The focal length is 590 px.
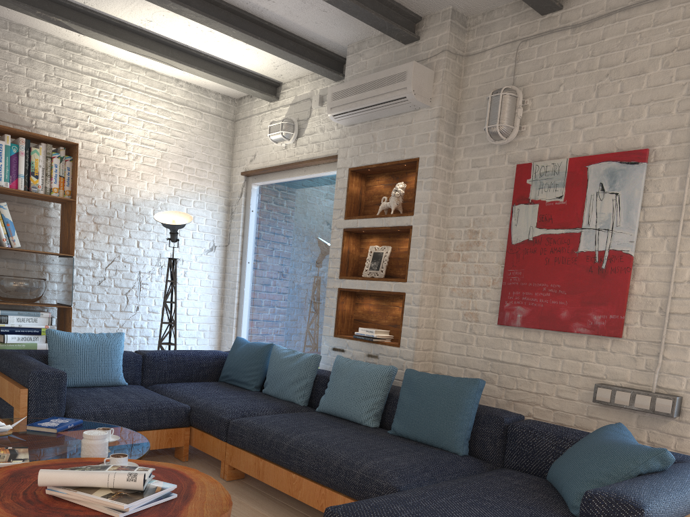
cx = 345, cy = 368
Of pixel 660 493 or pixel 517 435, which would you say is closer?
pixel 660 493

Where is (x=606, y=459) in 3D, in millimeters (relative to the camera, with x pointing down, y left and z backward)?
(363, -1038, -2329)

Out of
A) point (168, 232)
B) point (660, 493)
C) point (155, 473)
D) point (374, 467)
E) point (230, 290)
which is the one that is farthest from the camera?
point (230, 290)

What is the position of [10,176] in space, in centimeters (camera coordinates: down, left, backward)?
(-140, 245, -430)

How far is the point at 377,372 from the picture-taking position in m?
3.62

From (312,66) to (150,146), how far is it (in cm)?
175

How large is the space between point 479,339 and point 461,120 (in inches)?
56.3

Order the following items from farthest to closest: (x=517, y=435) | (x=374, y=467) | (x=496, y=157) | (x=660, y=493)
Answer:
(x=496, y=157)
(x=517, y=435)
(x=374, y=467)
(x=660, y=493)

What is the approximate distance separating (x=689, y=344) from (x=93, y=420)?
3.25 m

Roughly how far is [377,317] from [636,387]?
1.91m

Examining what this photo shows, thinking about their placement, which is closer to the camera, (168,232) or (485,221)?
(485,221)

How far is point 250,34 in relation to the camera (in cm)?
399

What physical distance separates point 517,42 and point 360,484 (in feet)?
9.08

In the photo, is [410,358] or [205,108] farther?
[205,108]

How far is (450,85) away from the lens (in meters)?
3.73

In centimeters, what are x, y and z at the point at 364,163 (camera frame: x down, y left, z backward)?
(-147, -14, -421)

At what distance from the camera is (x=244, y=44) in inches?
177

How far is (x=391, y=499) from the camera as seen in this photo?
2319 mm

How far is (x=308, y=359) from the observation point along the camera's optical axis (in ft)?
13.6

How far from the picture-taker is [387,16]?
3.68 meters

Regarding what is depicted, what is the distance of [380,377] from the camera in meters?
3.60

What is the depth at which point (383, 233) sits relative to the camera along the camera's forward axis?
430cm

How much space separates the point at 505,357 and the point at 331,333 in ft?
4.69
